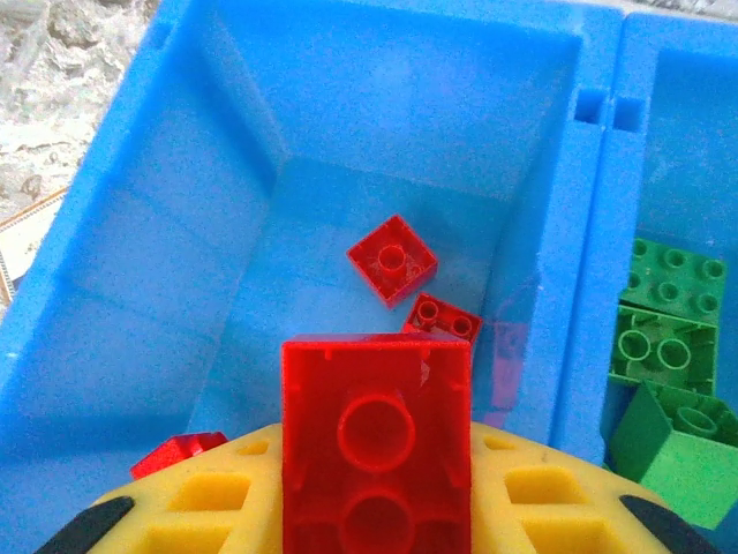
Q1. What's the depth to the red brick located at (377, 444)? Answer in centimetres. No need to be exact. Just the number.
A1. 7

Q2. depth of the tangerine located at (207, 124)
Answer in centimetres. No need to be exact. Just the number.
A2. Not visible.

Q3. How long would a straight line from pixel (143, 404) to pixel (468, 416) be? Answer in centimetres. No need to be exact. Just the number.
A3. 16

